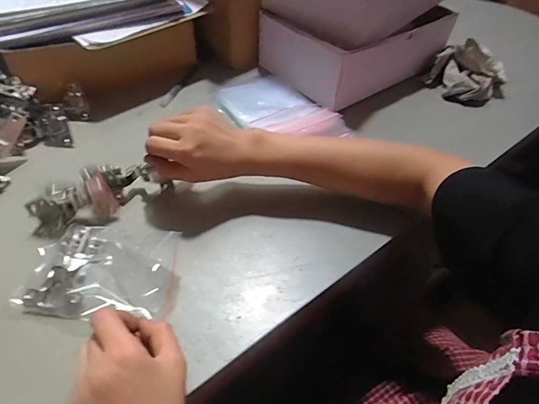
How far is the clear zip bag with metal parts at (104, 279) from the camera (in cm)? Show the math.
Edges: (17, 289), (174, 304)
True span ≈ 16.6 cm
Apparent span = √((174 - 17)² + (304 - 289)²) = 158 px
Focal length ≈ 390 px
Depth = focal length · true span / apparent span = 390 · 16.6 / 158 = 41.0 cm
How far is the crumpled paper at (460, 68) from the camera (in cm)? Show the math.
Edges: (423, 78), (507, 78)
True span ≈ 14.9 cm
Apparent span = 507 - 423 = 84 px
Depth = focal length · true span / apparent span = 390 · 14.9 / 84 = 69.2 cm
